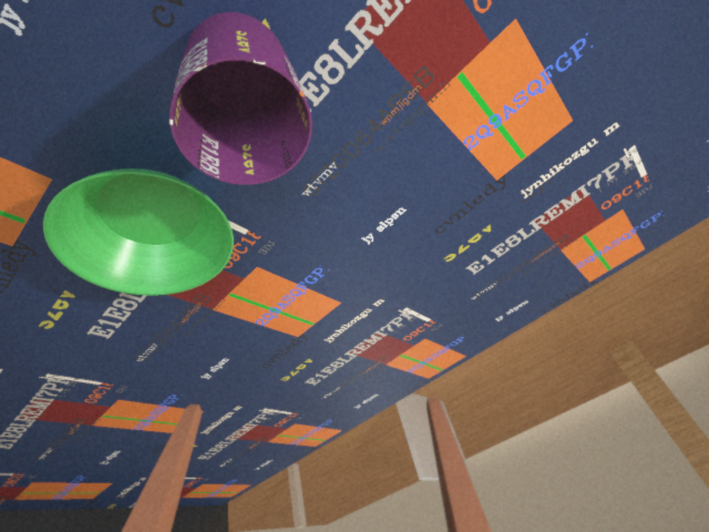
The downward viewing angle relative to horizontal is 40°.
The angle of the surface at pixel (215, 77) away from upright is 90°.
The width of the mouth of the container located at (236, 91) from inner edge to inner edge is 0.069 meters.
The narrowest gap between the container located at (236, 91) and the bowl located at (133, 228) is 0.037 meters.
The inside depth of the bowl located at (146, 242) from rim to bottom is 0.035 meters.
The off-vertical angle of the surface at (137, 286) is 27°.
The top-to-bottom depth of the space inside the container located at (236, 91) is 0.074 meters.
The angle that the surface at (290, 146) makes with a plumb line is 2°.
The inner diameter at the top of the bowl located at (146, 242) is 0.118 meters.
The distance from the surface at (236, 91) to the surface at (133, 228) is 0.142 meters.
